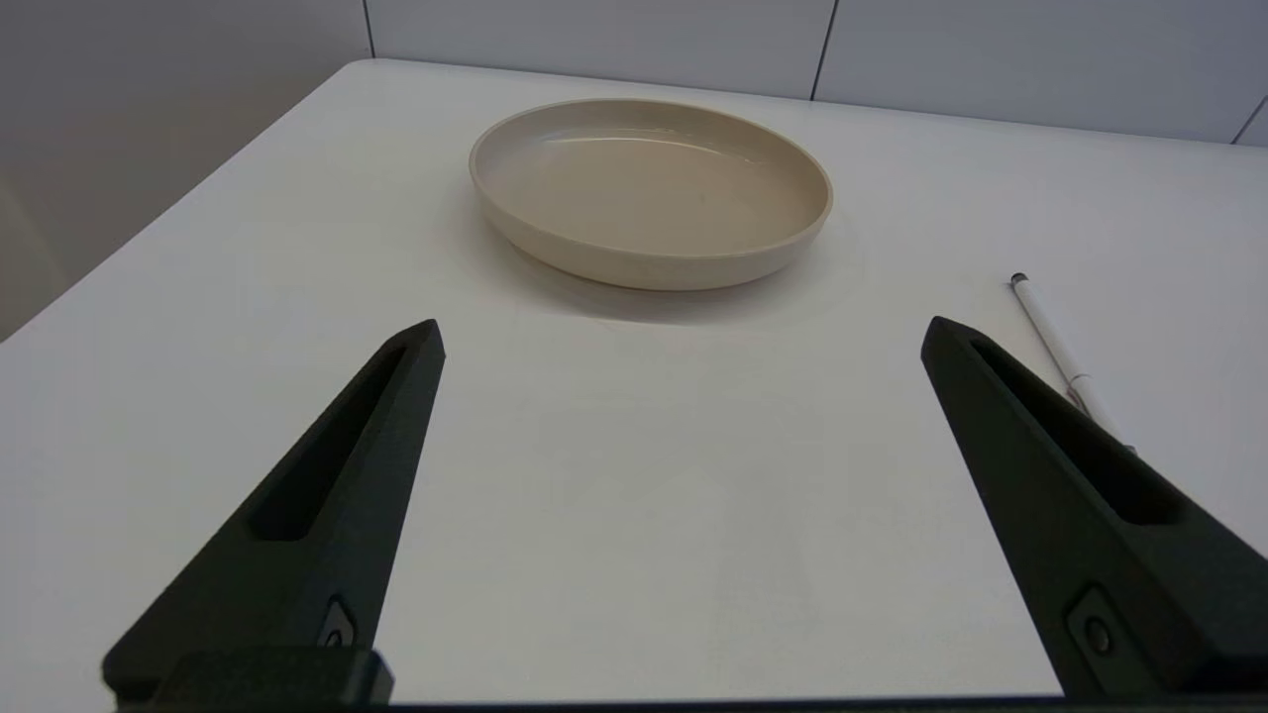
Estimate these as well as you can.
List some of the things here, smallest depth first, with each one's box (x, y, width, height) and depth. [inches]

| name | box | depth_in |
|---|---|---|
| white pen | [1010, 272, 124, 180] | 12.0 |
| beige oval tray | [470, 99, 362, 191] | 16.0 |

